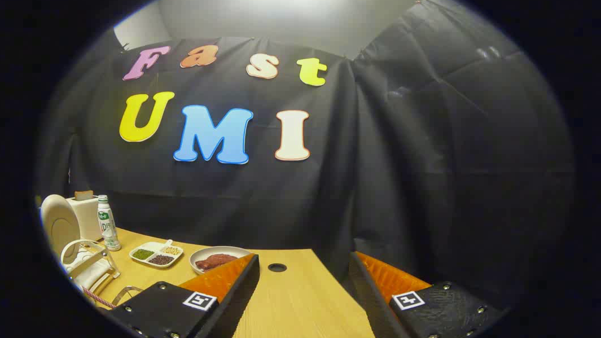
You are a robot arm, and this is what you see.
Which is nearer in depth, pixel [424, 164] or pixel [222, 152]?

Pixel [424, 164], by the look of it.

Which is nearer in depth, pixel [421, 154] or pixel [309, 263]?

Pixel [309, 263], by the look of it.

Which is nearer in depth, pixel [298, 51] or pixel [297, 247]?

Pixel [297, 247], by the look of it.

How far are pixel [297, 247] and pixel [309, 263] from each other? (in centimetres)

Approximately 33.4 cm.

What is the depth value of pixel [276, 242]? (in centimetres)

75.2 cm or so.

